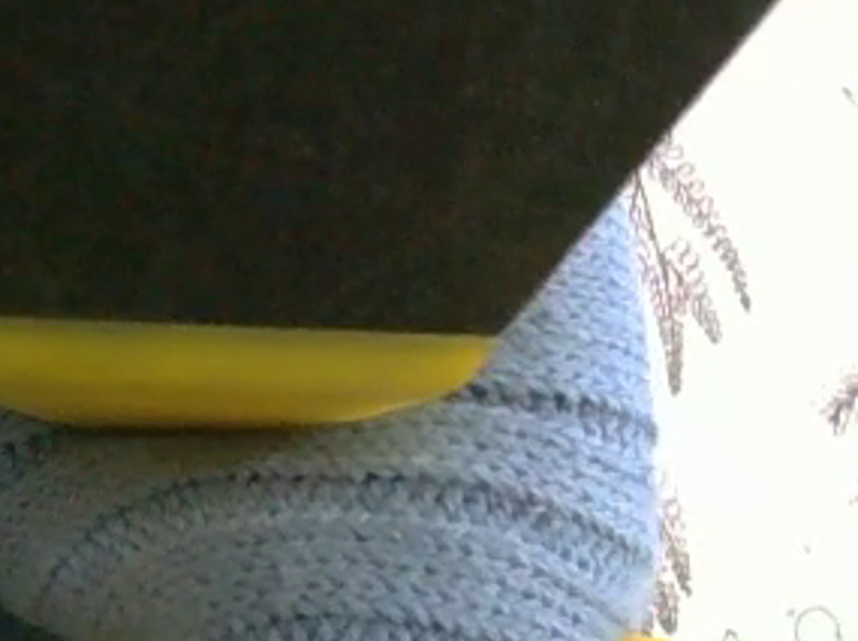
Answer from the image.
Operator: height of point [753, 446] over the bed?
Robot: 0.0 cm
